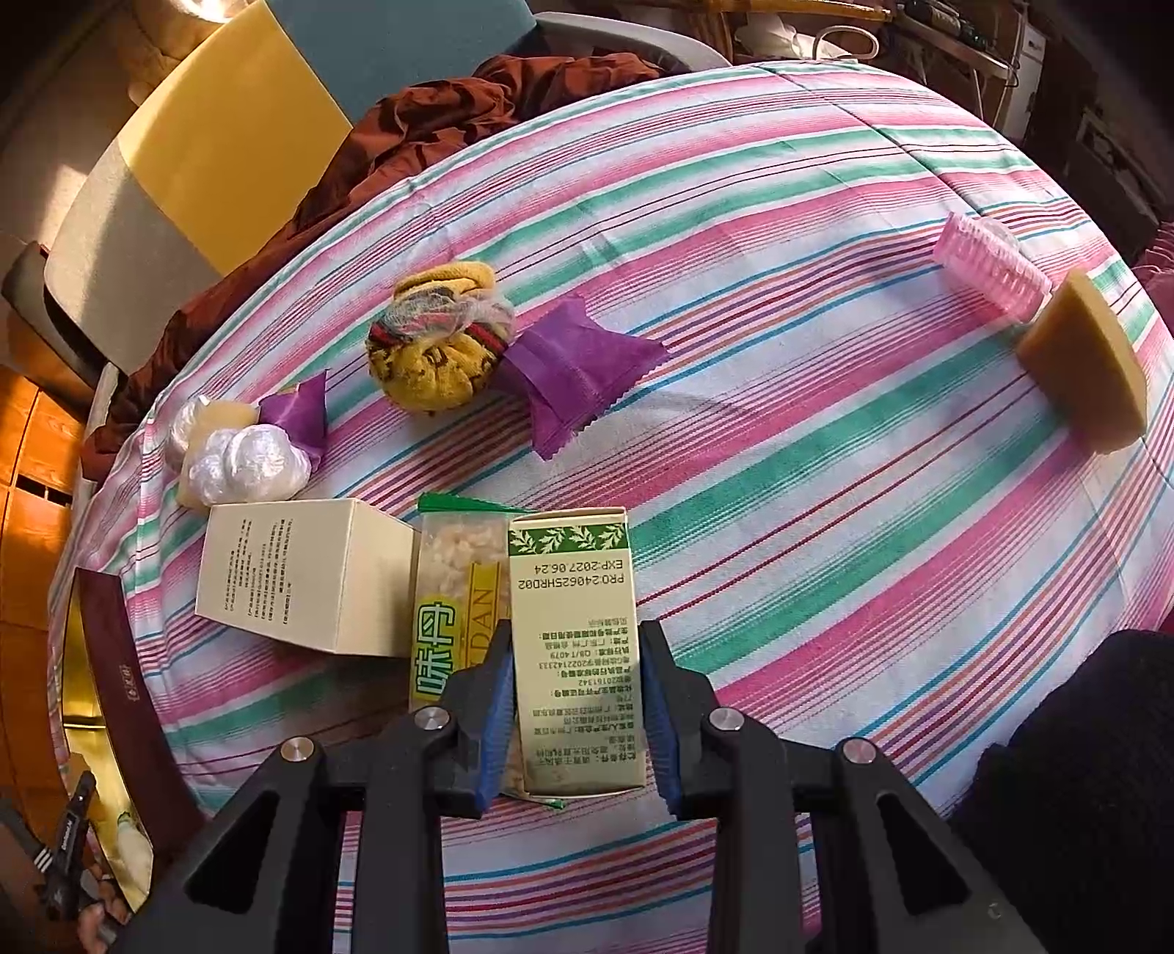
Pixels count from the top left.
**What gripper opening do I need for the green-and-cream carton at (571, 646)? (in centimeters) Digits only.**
3

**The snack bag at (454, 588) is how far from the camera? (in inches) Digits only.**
6

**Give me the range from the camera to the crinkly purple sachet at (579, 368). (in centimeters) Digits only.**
15

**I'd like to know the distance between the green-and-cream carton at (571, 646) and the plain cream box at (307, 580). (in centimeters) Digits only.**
9

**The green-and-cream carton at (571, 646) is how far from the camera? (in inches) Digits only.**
4

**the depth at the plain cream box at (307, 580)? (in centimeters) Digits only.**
13

